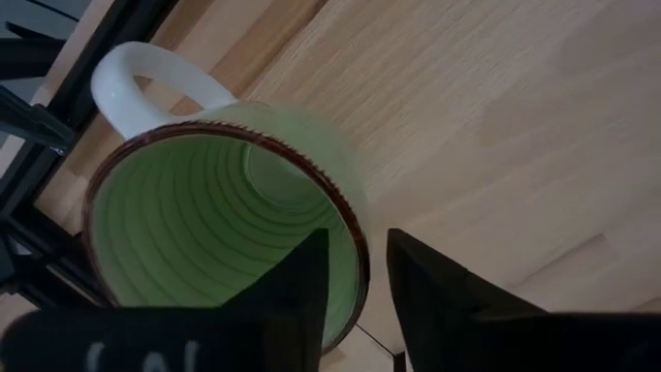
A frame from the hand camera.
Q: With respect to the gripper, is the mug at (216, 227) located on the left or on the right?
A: Left.
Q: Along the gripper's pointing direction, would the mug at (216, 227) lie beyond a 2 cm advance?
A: Yes.
